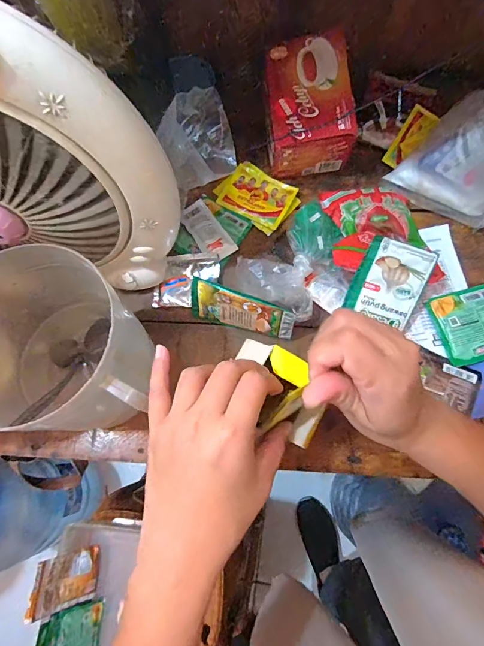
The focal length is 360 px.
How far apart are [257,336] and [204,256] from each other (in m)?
0.106

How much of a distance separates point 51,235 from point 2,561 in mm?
972

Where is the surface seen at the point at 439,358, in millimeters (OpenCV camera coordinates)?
(199, 35, 362)

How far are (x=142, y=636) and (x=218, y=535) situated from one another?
0.201 feet

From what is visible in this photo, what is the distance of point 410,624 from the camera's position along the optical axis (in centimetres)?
28.6

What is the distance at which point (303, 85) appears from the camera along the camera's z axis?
14.76 inches

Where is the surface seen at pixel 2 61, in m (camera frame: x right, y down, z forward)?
(-0.124, -0.136, 0.186)

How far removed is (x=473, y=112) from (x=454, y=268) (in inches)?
5.96

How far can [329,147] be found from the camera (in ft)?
1.259

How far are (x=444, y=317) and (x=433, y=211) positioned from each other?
0.414 feet

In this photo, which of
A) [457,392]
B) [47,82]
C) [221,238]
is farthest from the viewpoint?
[221,238]

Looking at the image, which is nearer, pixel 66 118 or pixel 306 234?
pixel 66 118

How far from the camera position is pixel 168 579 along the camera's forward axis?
0.649ft

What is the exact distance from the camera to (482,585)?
272mm

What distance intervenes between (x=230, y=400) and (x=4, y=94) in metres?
0.216

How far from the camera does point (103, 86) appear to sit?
0.217 meters

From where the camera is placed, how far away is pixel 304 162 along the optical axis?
0.402m

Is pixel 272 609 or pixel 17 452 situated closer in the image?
pixel 17 452

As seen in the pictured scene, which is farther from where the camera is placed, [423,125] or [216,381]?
[423,125]

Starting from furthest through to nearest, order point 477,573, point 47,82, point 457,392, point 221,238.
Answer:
point 221,238 → point 457,392 → point 477,573 → point 47,82

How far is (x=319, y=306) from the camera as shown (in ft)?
1.253

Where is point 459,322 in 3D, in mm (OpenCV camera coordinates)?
(224, 0, 369)

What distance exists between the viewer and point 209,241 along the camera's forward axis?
1.316 ft
